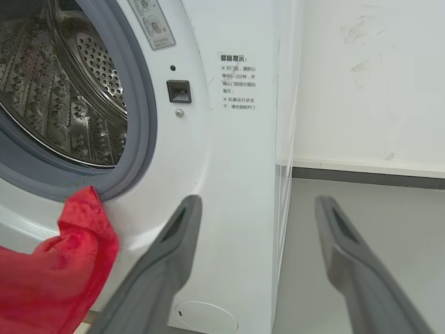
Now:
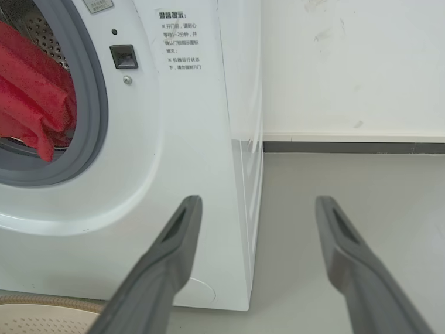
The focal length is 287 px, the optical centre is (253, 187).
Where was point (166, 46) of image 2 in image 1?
[223, 86]
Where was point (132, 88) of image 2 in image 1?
[182, 120]
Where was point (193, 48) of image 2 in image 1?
[249, 90]
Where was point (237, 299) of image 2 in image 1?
[259, 331]
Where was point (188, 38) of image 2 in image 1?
[245, 80]
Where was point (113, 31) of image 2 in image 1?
[172, 67]
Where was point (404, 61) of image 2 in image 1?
[442, 97]
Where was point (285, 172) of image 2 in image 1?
[312, 199]
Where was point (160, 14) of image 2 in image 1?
[221, 57]
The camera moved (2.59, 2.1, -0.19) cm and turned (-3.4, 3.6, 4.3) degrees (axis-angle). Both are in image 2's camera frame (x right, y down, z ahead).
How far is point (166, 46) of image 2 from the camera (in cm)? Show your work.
Match in image 1: (223, 86)
Lens distortion: small
With the camera's turn undone = (223, 86) rotated by (3.4, -3.6, -4.3) degrees = (195, 69)
Parallax in x = 195 − 166 = 29 px
Pixels from centre = 195 − 253 = -58 px
Depth = (focal length × move right − pixels from centre × move ahead) ÷ parallax = (287 × 2.59 − (-58) × (-0.19)) ÷ 29 = (743.33 − 11.02) ÷ 29 = 732.31 ÷ 29 = 25.3 cm
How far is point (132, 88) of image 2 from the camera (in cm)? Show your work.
Match in image 1: (182, 120)
Lens distortion: small
With the camera's turn undone = (182, 120) rotated by (3.4, -3.6, -4.3) degrees = (156, 107)
Parallax in x = 156 − 132 = 24 px
Pixels from centre = 156 − 253 = -97 px
Depth = (focal length × move right − pixels from centre × move ahead) ÷ parallax = (287 × 2.59 − (-97) × (-0.19)) ÷ 24 = (743.33 − 18.43) ÷ 24 = 724.9 ÷ 24 = 30.2 cm
